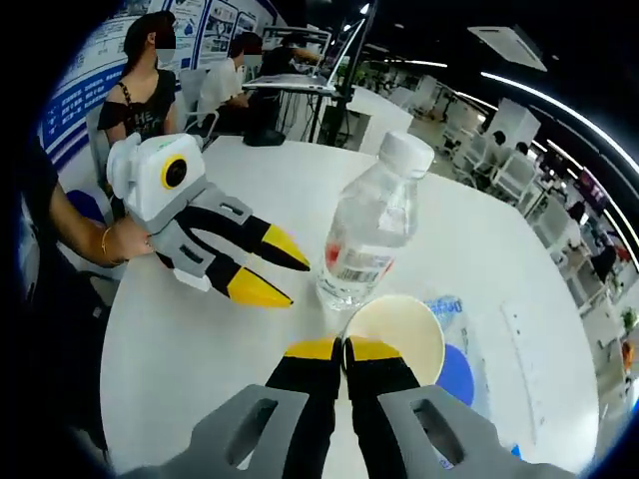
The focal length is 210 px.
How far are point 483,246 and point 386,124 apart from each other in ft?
5.59

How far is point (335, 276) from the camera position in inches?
6.69

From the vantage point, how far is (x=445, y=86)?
3.51m

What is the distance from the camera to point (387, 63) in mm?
3569

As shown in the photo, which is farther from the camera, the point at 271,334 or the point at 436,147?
the point at 436,147

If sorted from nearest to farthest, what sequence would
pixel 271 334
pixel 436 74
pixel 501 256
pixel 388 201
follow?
pixel 388 201 → pixel 271 334 → pixel 501 256 → pixel 436 74

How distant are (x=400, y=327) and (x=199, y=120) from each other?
70.68 inches

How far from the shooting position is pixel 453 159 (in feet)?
10.57

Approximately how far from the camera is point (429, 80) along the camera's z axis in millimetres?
3611

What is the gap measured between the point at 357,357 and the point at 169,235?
0.17 meters

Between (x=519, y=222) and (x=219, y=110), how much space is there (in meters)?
1.93

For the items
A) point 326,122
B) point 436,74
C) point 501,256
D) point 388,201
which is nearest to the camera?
point 388,201

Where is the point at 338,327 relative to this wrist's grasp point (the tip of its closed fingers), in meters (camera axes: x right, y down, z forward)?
(-0.011, 0.035, 0.085)

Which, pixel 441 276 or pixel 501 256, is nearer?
pixel 441 276

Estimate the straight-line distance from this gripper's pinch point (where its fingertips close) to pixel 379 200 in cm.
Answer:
8.4

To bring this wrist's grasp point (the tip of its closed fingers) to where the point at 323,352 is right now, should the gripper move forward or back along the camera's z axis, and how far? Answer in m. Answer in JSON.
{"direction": "back", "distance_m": 0.041}

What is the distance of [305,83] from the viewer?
48.2cm

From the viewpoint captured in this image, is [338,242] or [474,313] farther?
[474,313]

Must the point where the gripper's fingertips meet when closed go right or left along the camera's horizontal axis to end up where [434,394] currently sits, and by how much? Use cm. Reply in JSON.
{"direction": "right", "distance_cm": 2.0}

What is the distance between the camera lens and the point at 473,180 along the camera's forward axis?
8.661 feet

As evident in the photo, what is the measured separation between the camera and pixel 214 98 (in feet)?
3.49

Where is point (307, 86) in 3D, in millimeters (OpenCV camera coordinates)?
(-87, -433, 465)

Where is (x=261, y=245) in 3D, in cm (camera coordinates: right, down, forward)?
(-6.3, 0.3, 16.5)

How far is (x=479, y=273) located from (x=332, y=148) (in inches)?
18.01

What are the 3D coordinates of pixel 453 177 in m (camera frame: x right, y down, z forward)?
(1.821, -1.040, 2.890)

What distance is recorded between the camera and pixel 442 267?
1.046 feet

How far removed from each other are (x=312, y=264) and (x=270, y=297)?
116 millimetres
